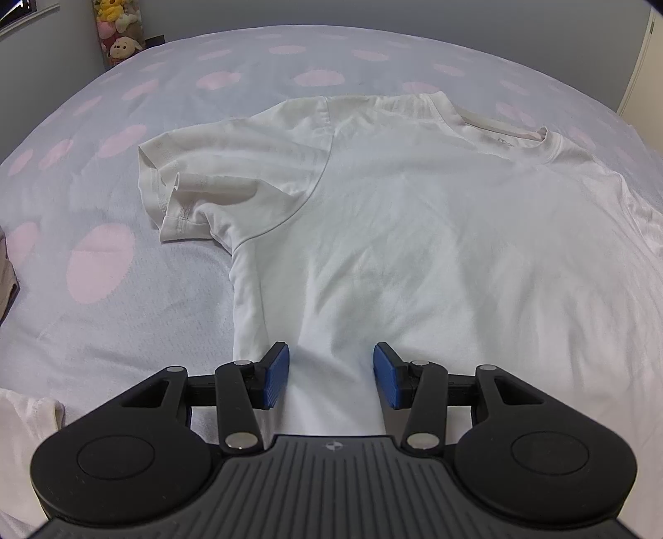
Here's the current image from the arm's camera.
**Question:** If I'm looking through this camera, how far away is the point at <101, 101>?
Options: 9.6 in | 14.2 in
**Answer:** 14.2 in

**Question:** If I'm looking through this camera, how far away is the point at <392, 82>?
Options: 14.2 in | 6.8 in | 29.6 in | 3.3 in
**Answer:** 14.2 in

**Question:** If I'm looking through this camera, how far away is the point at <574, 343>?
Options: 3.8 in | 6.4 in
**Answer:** 6.4 in

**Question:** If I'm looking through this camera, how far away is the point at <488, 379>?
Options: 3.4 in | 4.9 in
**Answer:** 3.4 in

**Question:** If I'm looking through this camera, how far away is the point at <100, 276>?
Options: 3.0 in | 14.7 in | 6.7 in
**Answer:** 6.7 in

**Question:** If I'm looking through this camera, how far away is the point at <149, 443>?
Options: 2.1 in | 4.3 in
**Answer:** 2.1 in

